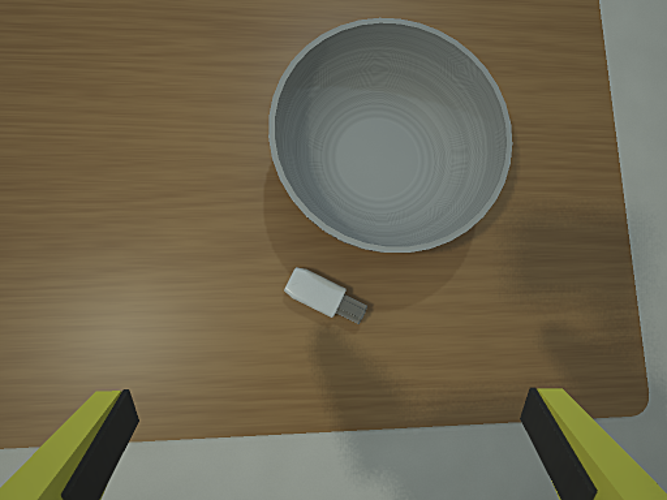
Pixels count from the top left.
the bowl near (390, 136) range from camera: 0.24 metres
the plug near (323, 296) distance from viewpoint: 0.22 metres
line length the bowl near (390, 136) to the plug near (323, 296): 0.11 metres
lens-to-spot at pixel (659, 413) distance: 0.24 metres
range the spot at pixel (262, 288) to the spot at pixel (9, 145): 0.17 metres
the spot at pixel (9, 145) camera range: 0.23 metres
